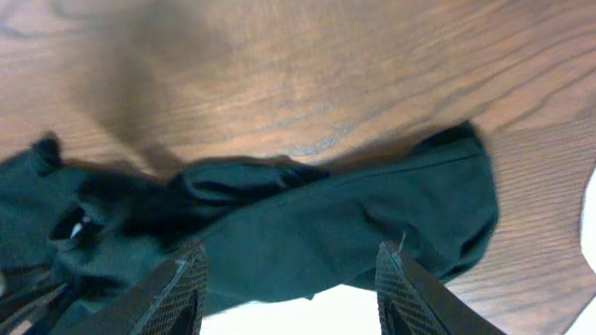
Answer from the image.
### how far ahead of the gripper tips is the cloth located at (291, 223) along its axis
About 0.198 m, forward only.

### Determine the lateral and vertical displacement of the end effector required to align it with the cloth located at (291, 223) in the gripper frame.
You'd move 0.002 m to the left and 0.140 m down.

